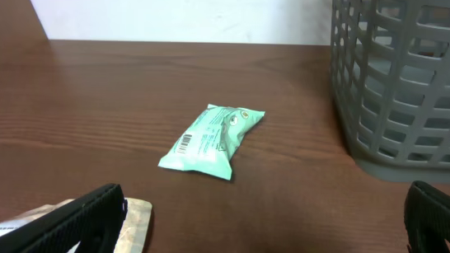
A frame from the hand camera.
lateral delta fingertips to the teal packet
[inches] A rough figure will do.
left: 2 inches
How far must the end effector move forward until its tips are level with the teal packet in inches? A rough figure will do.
around 7 inches
